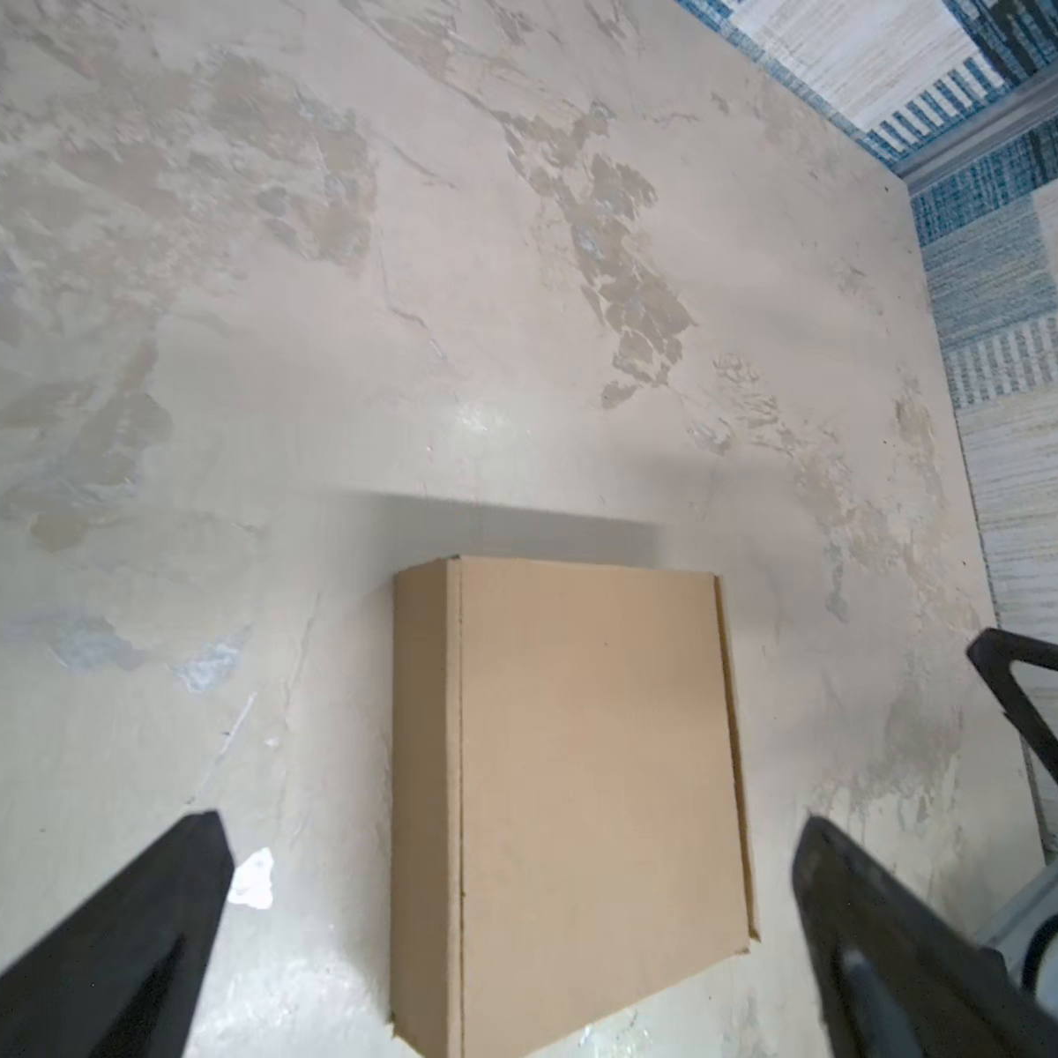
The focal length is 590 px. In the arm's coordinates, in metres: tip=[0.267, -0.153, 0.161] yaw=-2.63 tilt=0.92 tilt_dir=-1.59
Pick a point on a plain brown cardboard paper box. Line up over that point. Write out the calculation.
Plain brown cardboard paper box: pixel (571, 861)
Where the gripper would land: (269, 770)
Offset right in the image ≈ 0.097 m
Offset up in the image ≈ -0.031 m
Image right, in the arm's axes = (cos(yaw), sin(yaw)) = (cos(-2.63), sin(-2.63)) = (-0.872, -0.490)
Image up, in the arm's axes = (-sin(yaw), cos(yaw)) = (0.490, -0.872)
Move = offset right * image right + offset up * image up = 0.097 * (-0.872, -0.490) + (-0.031) * (0.490, -0.872) = (-0.100, -0.020) m
New position = tip + move = (0.267, -0.153) + (-0.100, -0.020) = (0.167, -0.173) m
Distance to move = sqrt((-0.100)^2 + (-0.020)^2) = 0.102 m
Lined up already (within 0.02 m)? 0.102 >= 0.02, so no
